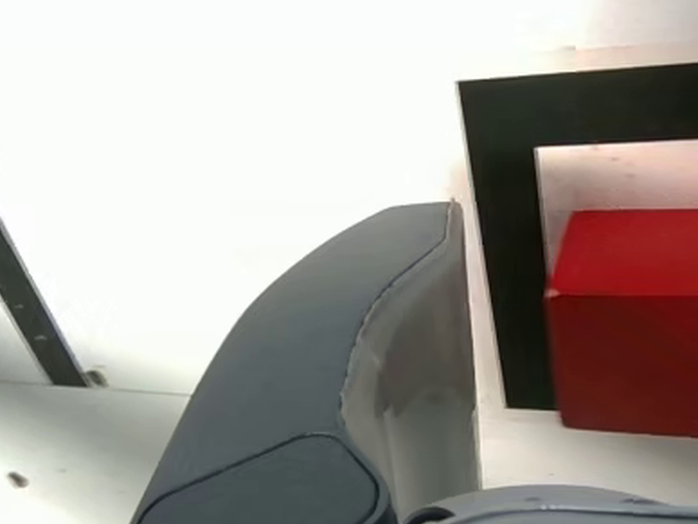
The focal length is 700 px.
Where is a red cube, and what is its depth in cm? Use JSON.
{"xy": [643, 296], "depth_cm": 14.8}
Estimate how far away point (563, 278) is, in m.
0.158
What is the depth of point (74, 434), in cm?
29.9
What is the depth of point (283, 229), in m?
0.212
